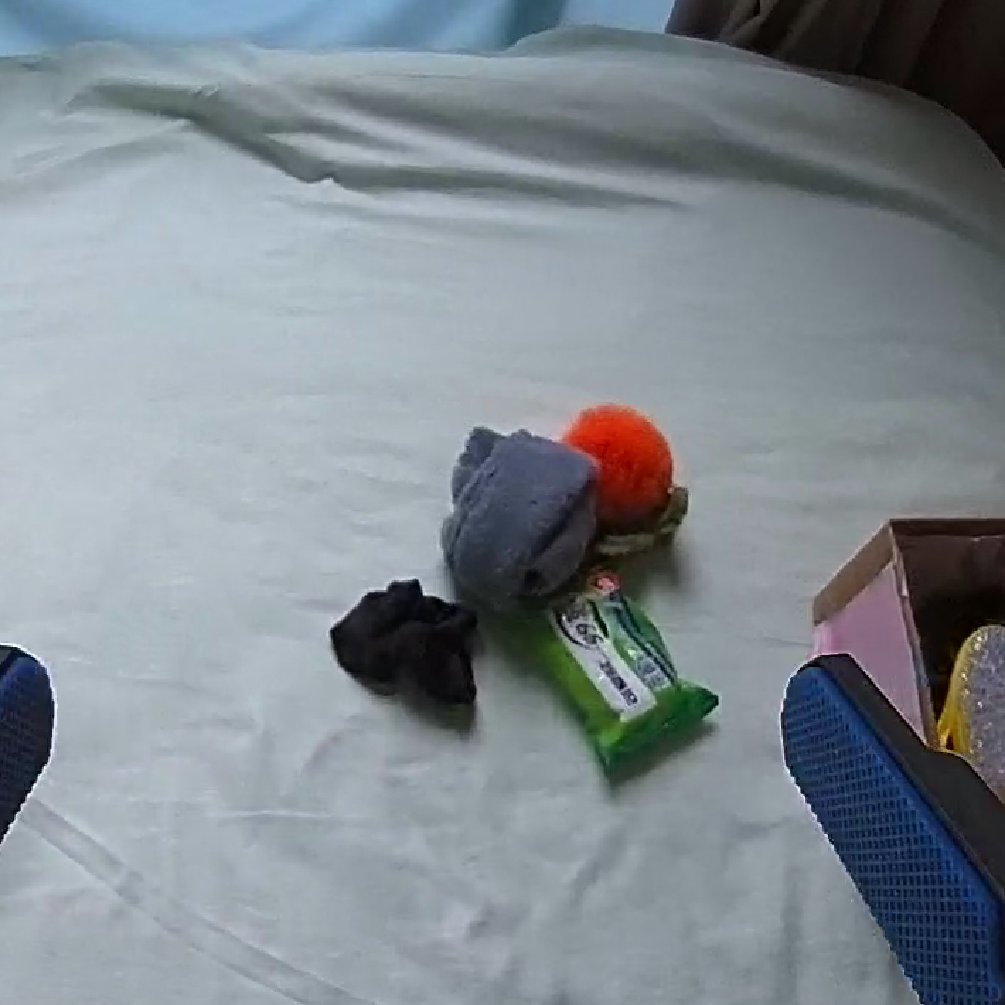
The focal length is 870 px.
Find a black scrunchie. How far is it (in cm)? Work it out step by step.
Position in the image: (409, 644)
Endpoints: (337, 621), (473, 655)
Size in the image = √((473 − 337)² + (655 − 621)²) = 140 px
Physical size ≈ 7.4 cm
Distance = focal length × physical size / size in the image = 870 × 7.4 / 140 = 46.0 cm
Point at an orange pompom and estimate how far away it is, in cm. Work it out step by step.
Position in the image: (613, 456)
Endpoints: (599, 406), (651, 526)
Size in the image = √((651 − 599)² + (526 − 406)²) = 131 px
Physical size ≈ 7.6 cm
Distance = focal length × physical size / size in the image = 870 × 7.6 / 131 = 50.5 cm
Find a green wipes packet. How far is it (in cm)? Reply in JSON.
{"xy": [624, 677], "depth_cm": 43.6}
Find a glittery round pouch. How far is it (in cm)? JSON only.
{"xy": [1001, 711], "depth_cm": 38.7}
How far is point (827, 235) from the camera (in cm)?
68.7
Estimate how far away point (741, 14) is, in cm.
78.6
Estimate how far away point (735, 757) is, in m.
0.440
